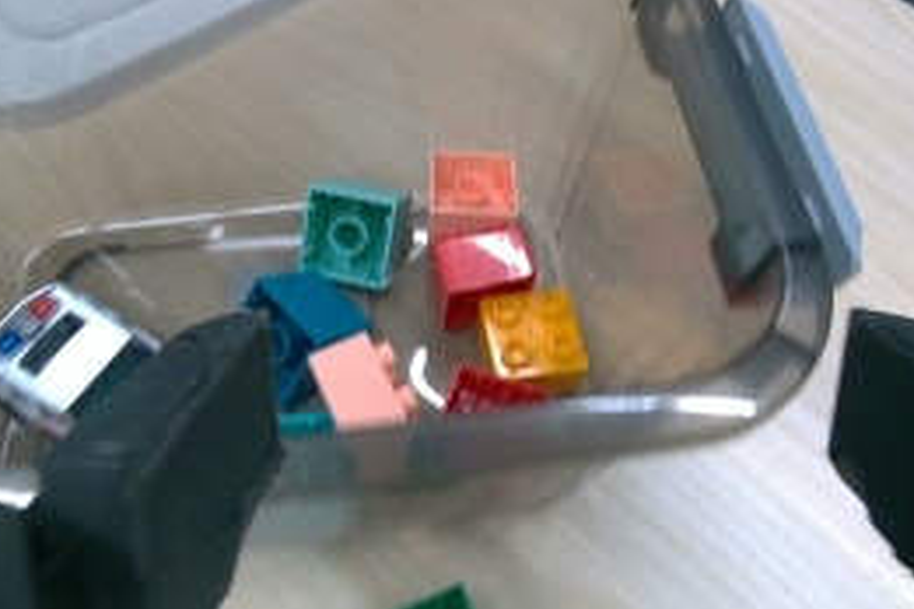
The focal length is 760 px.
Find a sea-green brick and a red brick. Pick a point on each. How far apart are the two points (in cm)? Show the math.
Sea-green brick: at (355, 236), depth ~ 27.1 cm
Red brick: at (485, 267), depth ~ 25.4 cm
Difference in the image plane ~ 4.8 cm
Depth difference = 27.1 - 25.4 = 1.7 cm
Distance = sqrt(difference in the image plane**2 + depth difference**2) = sqrt(4.8**2 + 1.7**2) = 5.1 cm
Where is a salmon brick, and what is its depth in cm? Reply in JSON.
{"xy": [474, 190], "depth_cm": 28.0}
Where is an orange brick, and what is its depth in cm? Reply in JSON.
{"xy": [534, 337], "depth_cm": 25.5}
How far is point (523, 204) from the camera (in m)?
0.307
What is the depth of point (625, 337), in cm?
23.8
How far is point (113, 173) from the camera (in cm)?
29.9
